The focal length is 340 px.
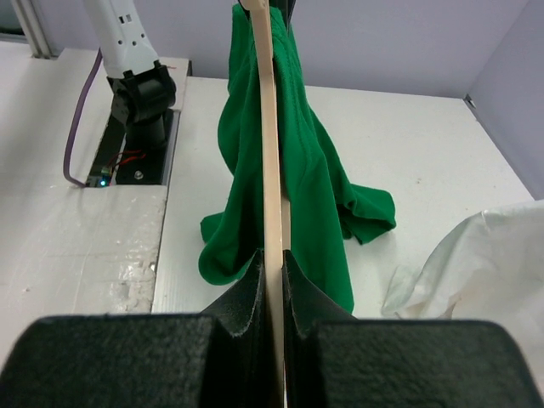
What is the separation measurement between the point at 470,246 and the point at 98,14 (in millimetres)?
522

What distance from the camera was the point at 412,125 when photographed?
759 mm

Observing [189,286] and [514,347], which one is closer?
[514,347]

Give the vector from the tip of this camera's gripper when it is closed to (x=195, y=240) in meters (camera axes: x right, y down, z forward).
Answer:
(-0.120, 0.027, 0.342)

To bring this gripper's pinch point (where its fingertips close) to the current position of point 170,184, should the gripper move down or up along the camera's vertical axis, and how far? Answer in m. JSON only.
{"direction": "up", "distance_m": 0.058}

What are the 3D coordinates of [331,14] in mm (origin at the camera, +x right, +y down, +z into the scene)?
(113, -423, 718)

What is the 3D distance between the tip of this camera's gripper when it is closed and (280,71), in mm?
90

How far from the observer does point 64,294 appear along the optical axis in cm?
41.0

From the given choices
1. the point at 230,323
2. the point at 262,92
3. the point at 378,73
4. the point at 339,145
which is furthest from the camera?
the point at 378,73

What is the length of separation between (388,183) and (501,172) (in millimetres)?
276

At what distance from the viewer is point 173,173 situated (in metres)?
0.56

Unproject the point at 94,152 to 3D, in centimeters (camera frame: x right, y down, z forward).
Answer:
(-31.2, -9.6, 56.3)

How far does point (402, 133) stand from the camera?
0.73 meters

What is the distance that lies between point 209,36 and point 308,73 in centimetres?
24.9

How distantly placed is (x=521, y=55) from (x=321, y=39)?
0.45 metres

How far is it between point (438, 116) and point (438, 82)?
14.0 cm

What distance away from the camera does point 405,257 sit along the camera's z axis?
528mm

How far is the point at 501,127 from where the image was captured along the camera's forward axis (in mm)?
793

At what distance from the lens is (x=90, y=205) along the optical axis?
496mm

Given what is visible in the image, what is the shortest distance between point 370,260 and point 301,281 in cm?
43.2

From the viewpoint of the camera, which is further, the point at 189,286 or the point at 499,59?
the point at 499,59

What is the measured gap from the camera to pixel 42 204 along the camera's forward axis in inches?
19.10

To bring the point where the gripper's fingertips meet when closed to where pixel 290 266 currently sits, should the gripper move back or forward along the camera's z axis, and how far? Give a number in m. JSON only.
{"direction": "back", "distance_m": 0.026}

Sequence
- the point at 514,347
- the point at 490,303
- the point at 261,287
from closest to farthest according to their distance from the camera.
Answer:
the point at 514,347 → the point at 261,287 → the point at 490,303

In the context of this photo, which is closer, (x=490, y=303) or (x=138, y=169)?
(x=490, y=303)

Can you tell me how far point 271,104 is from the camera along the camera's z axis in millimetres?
152

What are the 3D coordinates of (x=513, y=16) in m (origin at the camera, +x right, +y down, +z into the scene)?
(0.537, -0.440, 0.755)
